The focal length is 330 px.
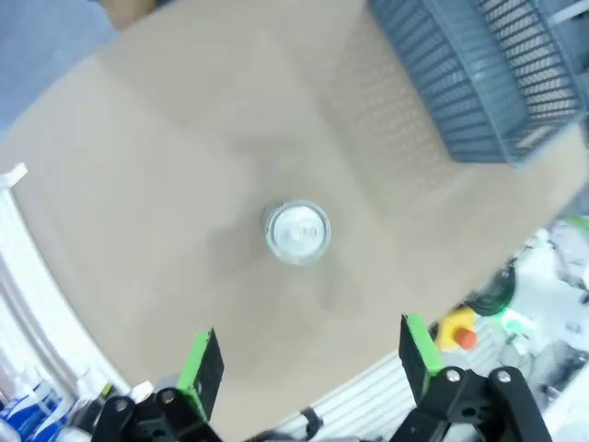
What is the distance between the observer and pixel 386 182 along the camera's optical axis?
1.422 feet

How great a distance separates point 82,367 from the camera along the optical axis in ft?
1.269

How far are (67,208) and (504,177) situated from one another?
652 millimetres

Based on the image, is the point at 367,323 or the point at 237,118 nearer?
the point at 237,118

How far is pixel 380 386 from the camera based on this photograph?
2.065ft

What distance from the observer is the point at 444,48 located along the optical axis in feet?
1.010

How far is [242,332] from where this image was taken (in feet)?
1.404

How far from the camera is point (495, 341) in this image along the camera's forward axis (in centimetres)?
66.8

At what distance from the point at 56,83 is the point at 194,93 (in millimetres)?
215

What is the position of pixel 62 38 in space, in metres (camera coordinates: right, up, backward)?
(-1.138, 0.950, -1.078)

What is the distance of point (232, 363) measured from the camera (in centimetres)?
43.1

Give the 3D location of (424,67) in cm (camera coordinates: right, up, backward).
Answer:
(15.8, 21.8, -36.9)

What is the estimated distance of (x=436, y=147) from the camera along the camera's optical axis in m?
0.439

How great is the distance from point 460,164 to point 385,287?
0.215 m

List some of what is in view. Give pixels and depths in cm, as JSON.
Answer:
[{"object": "basket", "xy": [461, 101], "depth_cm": 34.2}]

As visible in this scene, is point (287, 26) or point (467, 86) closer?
point (467, 86)

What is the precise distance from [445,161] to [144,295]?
1.502 feet

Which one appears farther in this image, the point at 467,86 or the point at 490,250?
the point at 490,250
